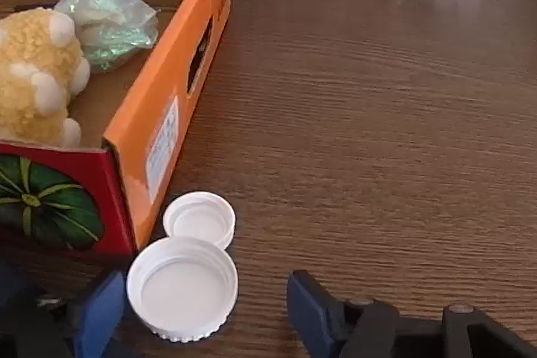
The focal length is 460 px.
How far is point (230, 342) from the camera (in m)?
0.167
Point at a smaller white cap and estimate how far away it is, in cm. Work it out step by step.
Location: (199, 219)
Opposite edges: (166, 207), (234, 226)
Span in pixels = sqrt((234 - 166)^2 + (226 - 207)^2) = 71 px
Actual span: about 3.1 cm
Depth = focal length * actual span / span in pixels = 460 * 3.1 / 71 = 20.1 cm
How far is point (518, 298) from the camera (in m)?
0.167
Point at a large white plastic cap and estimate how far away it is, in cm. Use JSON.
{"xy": [182, 295], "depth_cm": 16.8}
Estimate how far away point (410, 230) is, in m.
0.198
